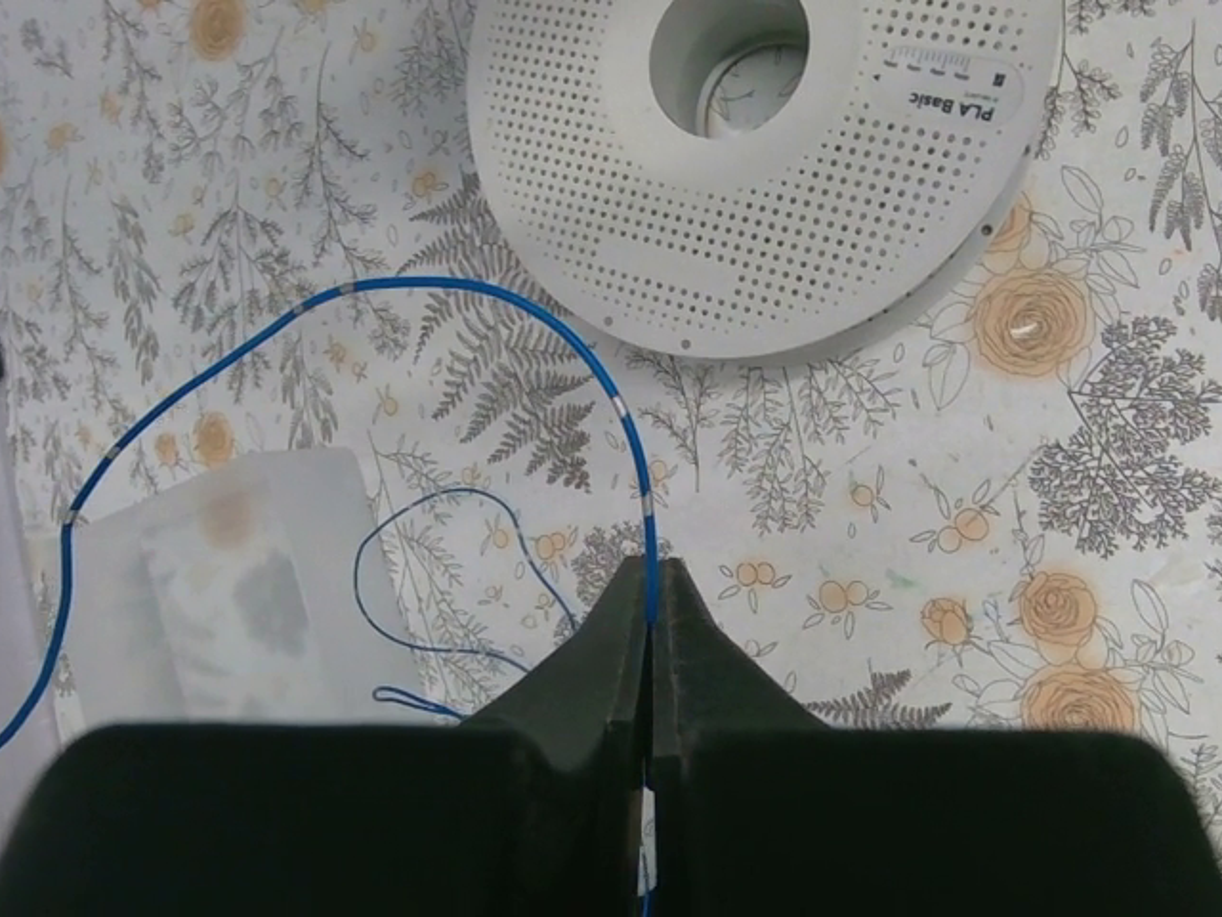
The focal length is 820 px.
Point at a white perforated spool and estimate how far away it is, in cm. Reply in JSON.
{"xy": [726, 247], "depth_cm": 27.2}
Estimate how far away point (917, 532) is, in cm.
32.0
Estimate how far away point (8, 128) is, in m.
0.499
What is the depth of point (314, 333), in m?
0.422
